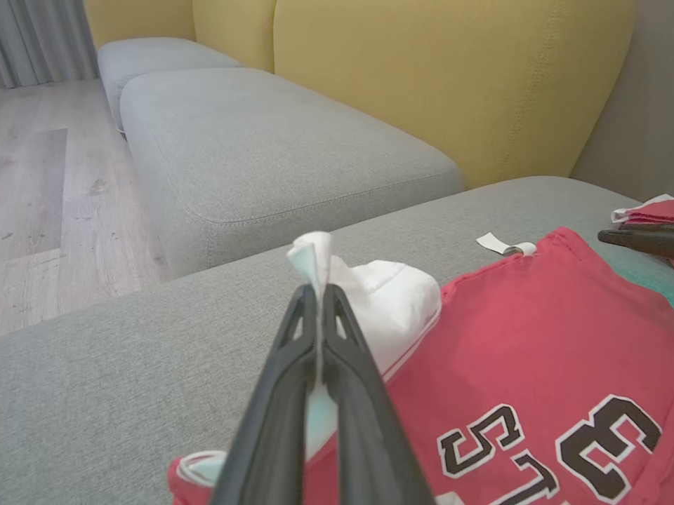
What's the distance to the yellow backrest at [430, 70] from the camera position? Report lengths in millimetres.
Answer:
The z-distance from the camera to the yellow backrest at [430, 70] is 772 mm.
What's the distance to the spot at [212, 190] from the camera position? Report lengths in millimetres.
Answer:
The z-distance from the camera to the spot at [212, 190] is 520 mm.
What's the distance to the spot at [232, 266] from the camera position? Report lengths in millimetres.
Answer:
The z-distance from the camera to the spot at [232, 266] is 351 mm.
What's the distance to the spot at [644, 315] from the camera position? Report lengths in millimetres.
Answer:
The z-distance from the camera to the spot at [644, 315] is 300 mm.
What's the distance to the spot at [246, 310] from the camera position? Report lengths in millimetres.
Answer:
The z-distance from the camera to the spot at [246, 310] is 284 mm.
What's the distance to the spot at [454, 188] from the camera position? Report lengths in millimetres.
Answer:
The z-distance from the camera to the spot at [454, 188] is 699 mm.
